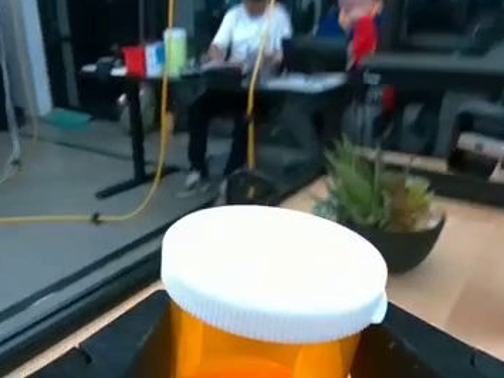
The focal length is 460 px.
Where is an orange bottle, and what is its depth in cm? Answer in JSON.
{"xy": [270, 331], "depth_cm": 7.8}
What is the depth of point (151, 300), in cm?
9.9
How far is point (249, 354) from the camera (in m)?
0.081
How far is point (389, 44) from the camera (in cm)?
99.1
